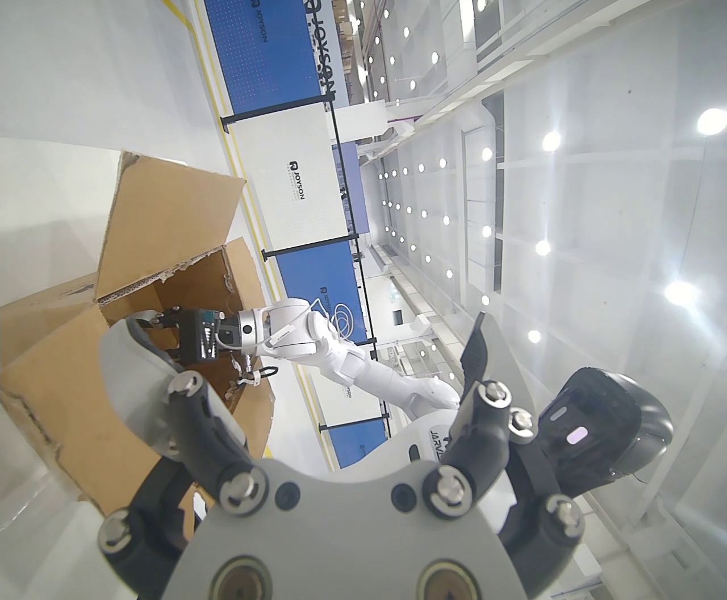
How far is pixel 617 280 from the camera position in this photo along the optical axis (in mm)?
4106

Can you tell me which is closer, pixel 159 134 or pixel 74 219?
pixel 74 219

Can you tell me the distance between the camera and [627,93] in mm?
3420

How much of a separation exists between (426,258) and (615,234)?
506.3 cm

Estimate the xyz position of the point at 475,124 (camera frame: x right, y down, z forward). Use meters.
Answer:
(2.919, -4.137, 6.032)

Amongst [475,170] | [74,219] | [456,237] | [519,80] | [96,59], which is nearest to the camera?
[74,219]

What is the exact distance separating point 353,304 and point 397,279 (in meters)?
5.206

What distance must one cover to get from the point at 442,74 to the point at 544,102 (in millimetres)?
2905

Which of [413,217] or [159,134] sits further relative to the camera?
[413,217]

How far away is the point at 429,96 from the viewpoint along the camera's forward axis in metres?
6.454

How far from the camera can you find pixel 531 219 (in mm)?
5299

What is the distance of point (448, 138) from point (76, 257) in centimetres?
833.2

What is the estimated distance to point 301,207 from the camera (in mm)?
2943

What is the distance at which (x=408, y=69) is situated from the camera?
694.9cm

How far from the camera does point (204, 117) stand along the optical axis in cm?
221.4

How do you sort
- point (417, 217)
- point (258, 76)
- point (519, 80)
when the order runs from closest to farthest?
point (258, 76)
point (519, 80)
point (417, 217)

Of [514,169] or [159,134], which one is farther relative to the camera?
[514,169]

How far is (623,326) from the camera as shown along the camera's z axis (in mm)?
4145

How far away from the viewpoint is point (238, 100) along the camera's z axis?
2.491 metres

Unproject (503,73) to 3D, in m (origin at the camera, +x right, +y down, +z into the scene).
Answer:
(2.899, -4.300, 4.752)

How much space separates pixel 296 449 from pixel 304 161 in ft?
10.403

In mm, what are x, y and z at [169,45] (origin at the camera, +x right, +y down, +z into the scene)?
(-1265, -1846, 1764)

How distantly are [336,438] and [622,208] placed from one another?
5529 mm
